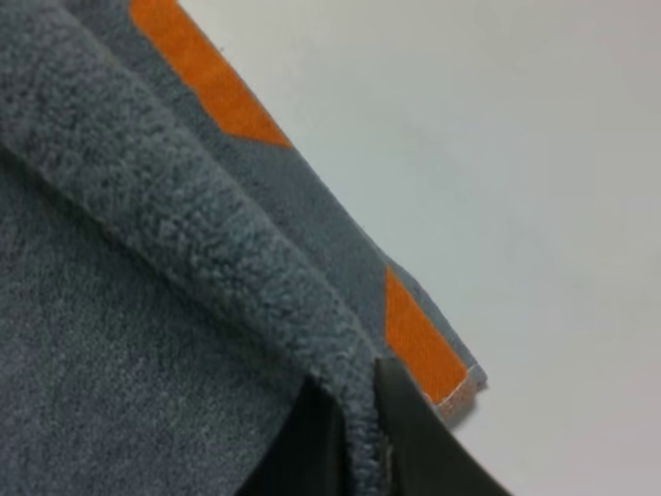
Query: Depth-wise, which is further back, the point at [179, 95] or the point at [581, 148]?
Result: point at [581, 148]
Query: What distance is the point at [304, 96] from the camera at? (Unit: cm)
Result: 24.7
Query: Give me the range from the camera to the point at [409, 128]. (Unit: cm)
Result: 25.2
Query: Estimate how far from the lens the point at [410, 104] is. (Unit: cm)
Result: 25.4
Query: Has the point at [641, 60] got more than 50 cm of space between it and the camera?
Result: No.
Query: What's the camera's distance to the point at [391, 167]? (Unit: cm)
Result: 24.6
